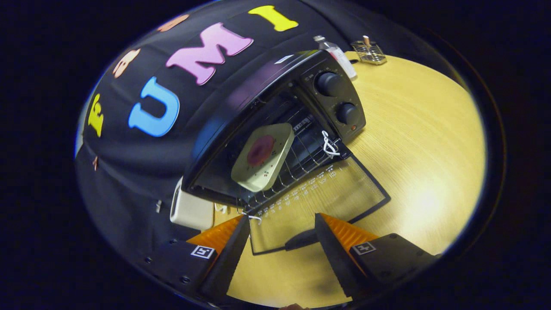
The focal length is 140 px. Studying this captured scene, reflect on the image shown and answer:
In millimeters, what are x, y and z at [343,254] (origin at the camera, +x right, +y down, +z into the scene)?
(43, 73, 67)

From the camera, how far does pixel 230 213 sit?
37.9cm

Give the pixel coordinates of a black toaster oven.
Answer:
(267, 107)

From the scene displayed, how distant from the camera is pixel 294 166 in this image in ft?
0.849

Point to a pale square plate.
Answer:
(263, 157)

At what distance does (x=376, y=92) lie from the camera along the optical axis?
25.6 centimetres

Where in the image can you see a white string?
[329, 145]

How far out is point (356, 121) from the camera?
194 millimetres

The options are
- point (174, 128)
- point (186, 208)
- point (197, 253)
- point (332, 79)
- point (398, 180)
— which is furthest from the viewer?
point (174, 128)

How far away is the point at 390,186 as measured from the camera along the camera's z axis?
0.565 feet

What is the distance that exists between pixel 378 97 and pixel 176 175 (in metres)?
1.065

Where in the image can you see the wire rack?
[301,165]

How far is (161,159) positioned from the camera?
2.058 feet

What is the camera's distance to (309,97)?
160 millimetres

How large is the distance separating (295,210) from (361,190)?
135 mm

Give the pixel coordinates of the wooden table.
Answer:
(422, 142)

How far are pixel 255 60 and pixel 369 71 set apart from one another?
516 mm

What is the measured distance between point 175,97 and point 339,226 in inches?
32.08

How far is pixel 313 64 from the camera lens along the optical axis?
0.407 ft

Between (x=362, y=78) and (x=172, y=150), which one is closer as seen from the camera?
(x=362, y=78)

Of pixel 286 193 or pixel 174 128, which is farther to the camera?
pixel 174 128

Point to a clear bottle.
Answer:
(340, 54)

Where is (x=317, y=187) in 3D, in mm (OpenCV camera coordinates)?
(74, 59, 263)
